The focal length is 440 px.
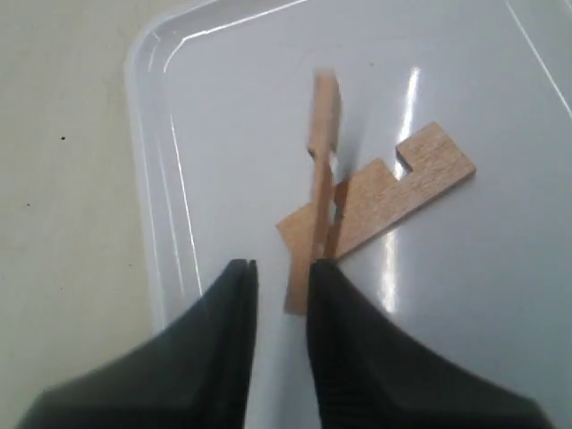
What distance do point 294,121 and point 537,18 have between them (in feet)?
0.356

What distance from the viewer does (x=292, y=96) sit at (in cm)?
20.8

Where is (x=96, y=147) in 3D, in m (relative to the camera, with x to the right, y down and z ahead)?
(-0.101, -0.026, 0.237)

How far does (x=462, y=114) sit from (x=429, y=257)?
6.1 centimetres

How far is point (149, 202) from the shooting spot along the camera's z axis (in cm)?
21.5

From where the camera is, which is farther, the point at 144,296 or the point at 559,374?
the point at 144,296

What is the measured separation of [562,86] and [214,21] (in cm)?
16.6

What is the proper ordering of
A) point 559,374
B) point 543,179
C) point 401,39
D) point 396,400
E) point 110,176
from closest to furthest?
1. point 396,400
2. point 559,374
3. point 543,179
4. point 401,39
5. point 110,176

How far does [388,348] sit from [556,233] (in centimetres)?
11.7

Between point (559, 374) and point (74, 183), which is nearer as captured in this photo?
point (559, 374)

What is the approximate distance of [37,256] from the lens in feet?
0.745

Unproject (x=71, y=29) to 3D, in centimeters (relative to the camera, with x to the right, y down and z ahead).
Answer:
(-13.1, -10.1, 27.3)

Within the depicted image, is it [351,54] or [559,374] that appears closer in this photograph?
[559,374]

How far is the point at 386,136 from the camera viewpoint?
0.189m

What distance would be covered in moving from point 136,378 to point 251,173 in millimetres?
146

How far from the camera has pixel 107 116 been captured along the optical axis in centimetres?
24.1

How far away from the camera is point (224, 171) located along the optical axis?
8.17 inches

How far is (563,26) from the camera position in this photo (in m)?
0.176

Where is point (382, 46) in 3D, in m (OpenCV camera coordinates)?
(0.045, -0.067, 0.202)

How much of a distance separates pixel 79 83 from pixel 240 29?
10.1 centimetres

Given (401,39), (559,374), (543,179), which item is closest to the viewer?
(559,374)

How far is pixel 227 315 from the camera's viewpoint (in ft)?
0.318

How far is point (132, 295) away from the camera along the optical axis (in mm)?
203
